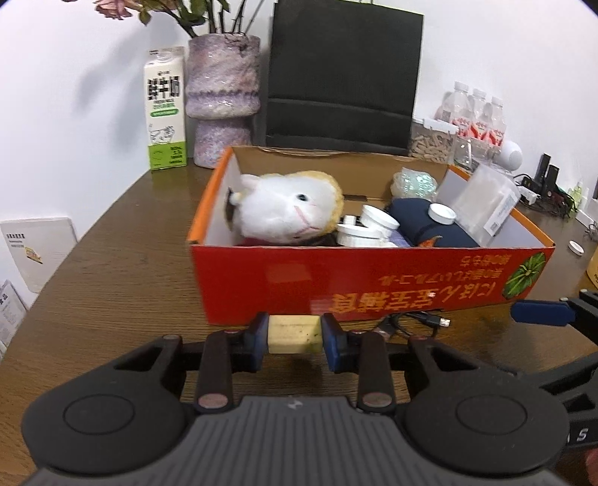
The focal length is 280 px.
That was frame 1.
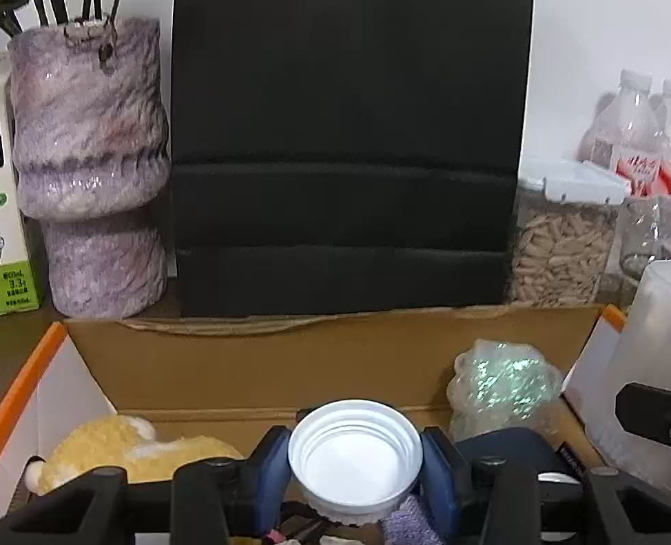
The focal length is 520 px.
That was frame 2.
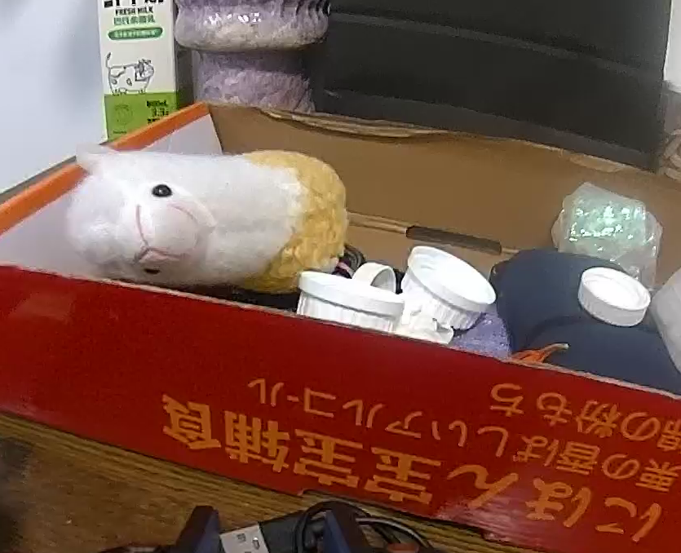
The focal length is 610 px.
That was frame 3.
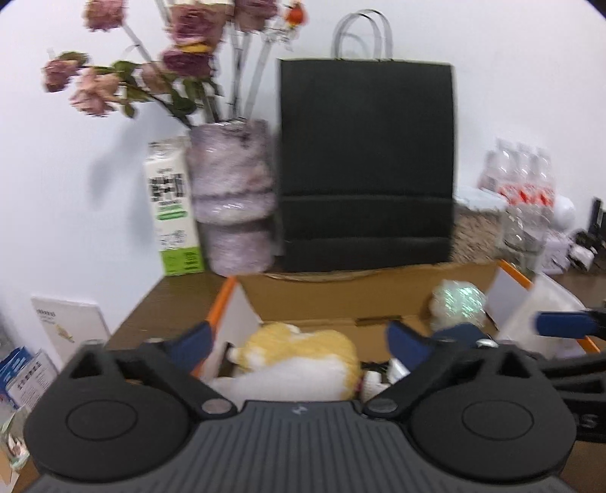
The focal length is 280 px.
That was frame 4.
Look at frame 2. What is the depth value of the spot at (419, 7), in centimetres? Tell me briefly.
The depth is 31.9 centimetres.

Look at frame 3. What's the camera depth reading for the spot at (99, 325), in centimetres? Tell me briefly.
Roughly 16.6 centimetres from the viewpoint.

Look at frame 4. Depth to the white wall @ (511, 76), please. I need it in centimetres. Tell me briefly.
Depth: 36.3 centimetres.

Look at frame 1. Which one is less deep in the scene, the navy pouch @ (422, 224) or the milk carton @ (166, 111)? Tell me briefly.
The navy pouch is the nearer one.

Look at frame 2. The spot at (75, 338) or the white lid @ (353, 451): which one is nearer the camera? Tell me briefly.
The white lid @ (353, 451) is the nearer one.

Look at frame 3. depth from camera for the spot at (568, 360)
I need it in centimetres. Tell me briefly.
20.8 centimetres, roughly.

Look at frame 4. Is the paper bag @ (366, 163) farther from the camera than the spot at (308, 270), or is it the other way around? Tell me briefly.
My answer is the spot at (308, 270).

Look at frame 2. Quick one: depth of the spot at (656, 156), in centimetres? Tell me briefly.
42.9 centimetres or so.

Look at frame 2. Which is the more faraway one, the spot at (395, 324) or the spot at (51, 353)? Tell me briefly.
The spot at (395, 324) is the farther one.

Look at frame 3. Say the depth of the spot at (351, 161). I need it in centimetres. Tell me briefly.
It's 36.6 centimetres away.

